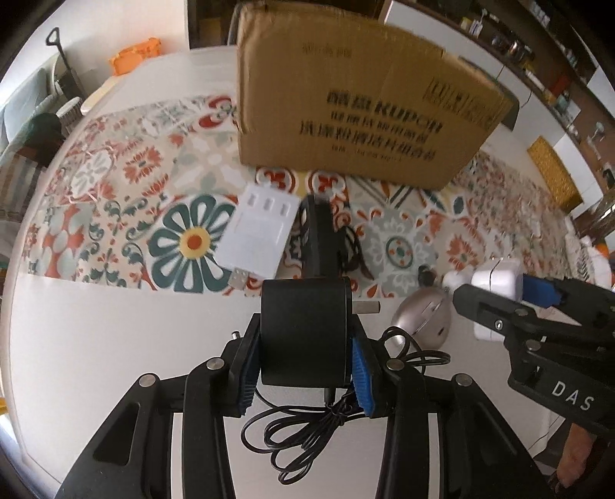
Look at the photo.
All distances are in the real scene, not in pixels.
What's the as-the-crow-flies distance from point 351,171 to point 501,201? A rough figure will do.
Just about 29 cm.

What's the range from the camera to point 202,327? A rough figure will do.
About 16 cm from the camera.

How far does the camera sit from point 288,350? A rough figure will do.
Its depth is about 10 cm.

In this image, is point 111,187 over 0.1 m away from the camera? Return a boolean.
true

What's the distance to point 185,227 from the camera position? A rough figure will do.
It's about 19 cm away.

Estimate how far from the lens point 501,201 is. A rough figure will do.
Around 29 cm.

